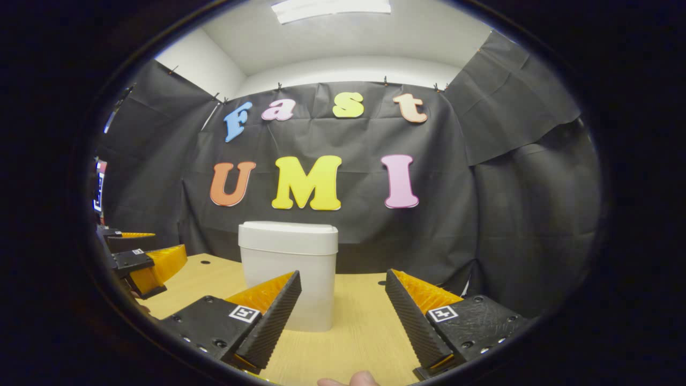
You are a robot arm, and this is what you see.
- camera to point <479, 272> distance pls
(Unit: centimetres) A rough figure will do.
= 61
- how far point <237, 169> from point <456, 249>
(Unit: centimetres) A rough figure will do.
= 129
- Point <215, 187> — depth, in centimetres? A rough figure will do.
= 83
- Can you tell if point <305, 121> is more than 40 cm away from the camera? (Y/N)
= Y
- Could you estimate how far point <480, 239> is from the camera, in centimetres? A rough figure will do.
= 64
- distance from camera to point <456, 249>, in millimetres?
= 690
